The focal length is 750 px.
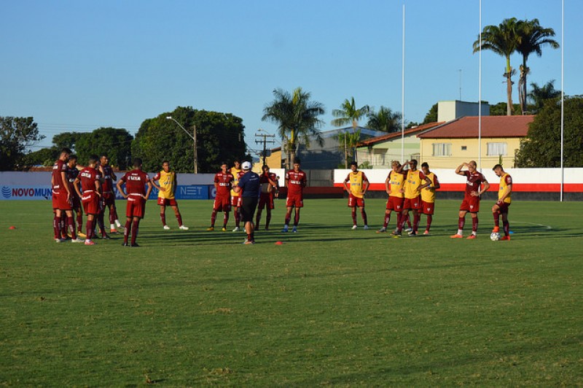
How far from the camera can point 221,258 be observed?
14.0m

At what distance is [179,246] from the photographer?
1653 cm

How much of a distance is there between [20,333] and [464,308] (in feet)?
16.2

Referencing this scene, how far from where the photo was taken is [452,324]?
7.86m

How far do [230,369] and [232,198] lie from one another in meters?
17.1

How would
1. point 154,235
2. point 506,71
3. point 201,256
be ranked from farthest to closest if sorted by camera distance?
point 506,71 > point 154,235 > point 201,256

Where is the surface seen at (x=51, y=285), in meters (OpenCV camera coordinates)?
(-3.33, 1.27, 10.37)

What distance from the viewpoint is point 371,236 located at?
64.4 ft

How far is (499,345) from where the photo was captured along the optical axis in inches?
271

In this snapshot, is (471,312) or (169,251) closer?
(471,312)

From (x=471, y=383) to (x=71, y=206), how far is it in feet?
41.6

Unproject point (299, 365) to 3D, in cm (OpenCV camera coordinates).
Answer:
(7, 141, 615)

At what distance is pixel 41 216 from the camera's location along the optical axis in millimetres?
28688

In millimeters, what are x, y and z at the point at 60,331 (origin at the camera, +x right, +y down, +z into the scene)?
(-2277, 1356, 7379)

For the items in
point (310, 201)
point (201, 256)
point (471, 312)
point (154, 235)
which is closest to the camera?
point (471, 312)

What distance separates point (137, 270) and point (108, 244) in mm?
5051

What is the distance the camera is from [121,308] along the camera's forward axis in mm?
8609

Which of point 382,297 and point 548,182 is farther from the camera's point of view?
point 548,182

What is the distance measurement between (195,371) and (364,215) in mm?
16789

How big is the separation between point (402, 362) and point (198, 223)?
19047mm

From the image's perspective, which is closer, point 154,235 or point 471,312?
point 471,312

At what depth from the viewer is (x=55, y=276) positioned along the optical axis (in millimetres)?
11344

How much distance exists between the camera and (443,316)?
325 inches
